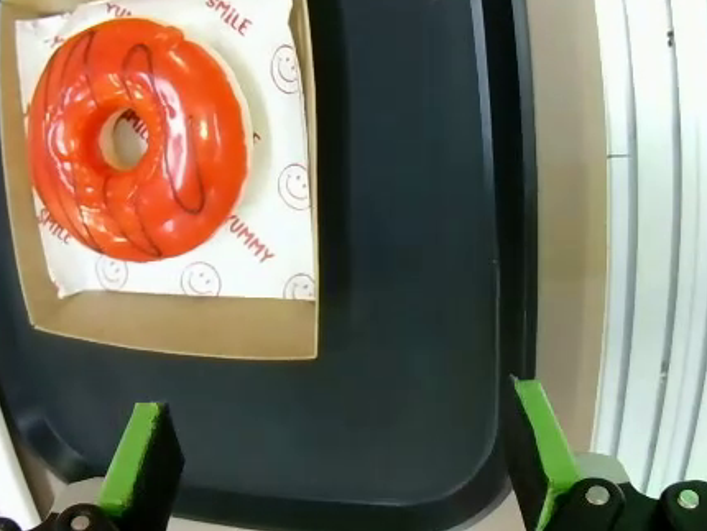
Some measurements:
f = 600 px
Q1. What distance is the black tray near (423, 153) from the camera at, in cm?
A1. 22.1cm.

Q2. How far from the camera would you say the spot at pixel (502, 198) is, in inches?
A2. 8.6in.

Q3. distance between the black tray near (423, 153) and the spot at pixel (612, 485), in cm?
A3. 15.1cm.

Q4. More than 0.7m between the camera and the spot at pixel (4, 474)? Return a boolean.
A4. False

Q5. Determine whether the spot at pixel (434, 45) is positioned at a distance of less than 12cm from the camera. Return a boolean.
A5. False

